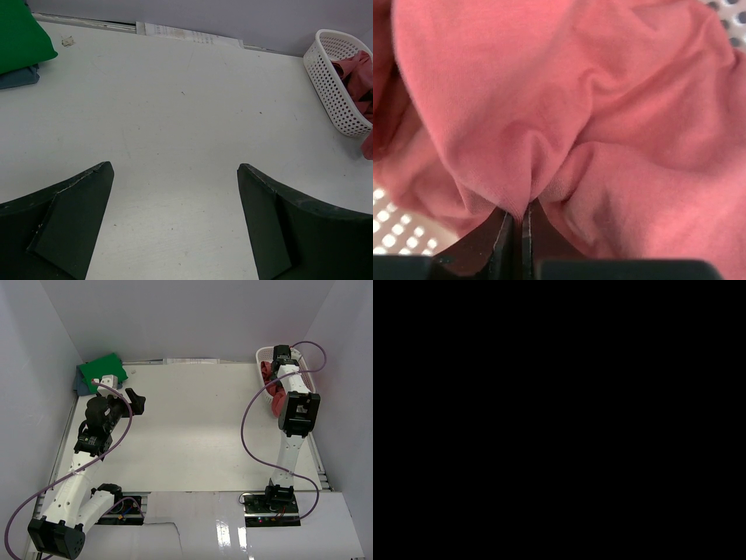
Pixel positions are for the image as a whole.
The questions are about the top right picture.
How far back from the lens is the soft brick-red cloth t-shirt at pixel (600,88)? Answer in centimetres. roughly 15.6 centimetres
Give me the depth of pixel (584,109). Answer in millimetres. roughly 149 millimetres
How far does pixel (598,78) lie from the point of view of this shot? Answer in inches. roughly 6.1 inches
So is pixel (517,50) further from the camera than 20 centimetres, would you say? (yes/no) no
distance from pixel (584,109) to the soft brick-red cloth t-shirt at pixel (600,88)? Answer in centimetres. roughly 1.5 centimetres
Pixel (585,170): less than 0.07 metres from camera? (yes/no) no
